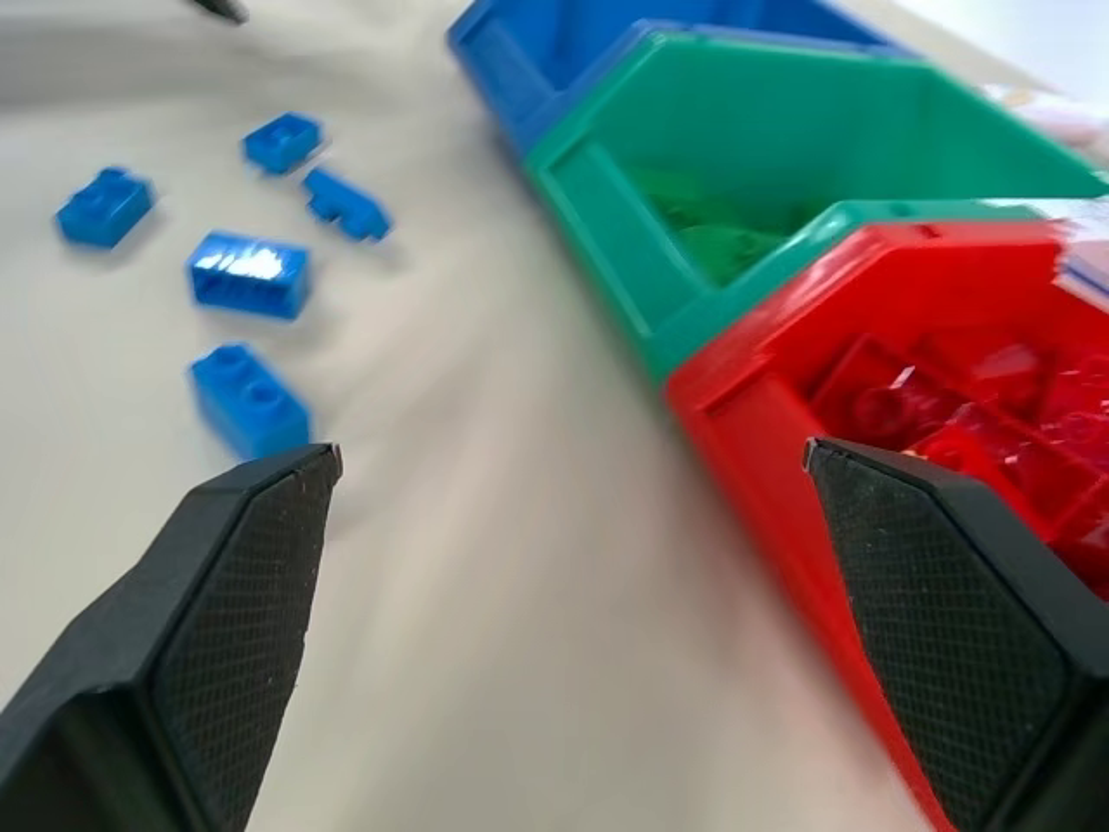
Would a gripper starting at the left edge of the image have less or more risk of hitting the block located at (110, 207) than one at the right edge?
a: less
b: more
b
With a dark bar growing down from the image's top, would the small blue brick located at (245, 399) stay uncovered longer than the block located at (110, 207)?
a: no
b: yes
b
